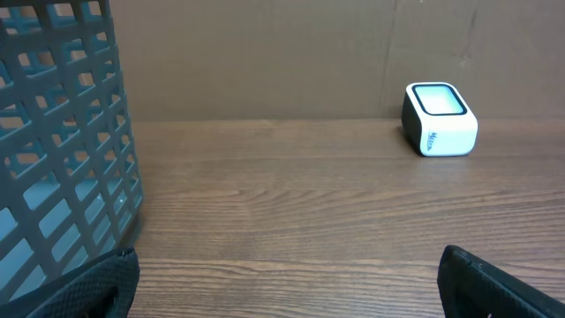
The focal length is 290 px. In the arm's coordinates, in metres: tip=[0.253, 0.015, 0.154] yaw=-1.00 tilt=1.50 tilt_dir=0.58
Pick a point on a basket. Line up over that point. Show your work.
Basket: at (71, 193)
Spot straight below the gripper: below the picture
Error right in the picture: about -0.147 m
Error up in the picture: about 0.092 m
Picture right, in the arm's axes = (cos(yaw), sin(yaw)) = (cos(-1.00), sin(-1.00)) = (0.540, -0.841)
Picture up, in the arm's axes = (-sin(yaw), cos(yaw)) = (0.841, 0.540)
Move = error right * picture right + error up * picture up = -0.147 * (0.540, -0.841) + 0.092 * (0.841, 0.540) = (-0.002, 0.173) m
Target = tip + move = (0.253, 0.015) + (-0.002, 0.173) = (0.251, 0.188) m
Distance to move = sqrt((-0.002)^2 + 0.173^2) = 0.173 m
Lined up before the move (within 0.02 m)? 0.173 >= 0.02, so no
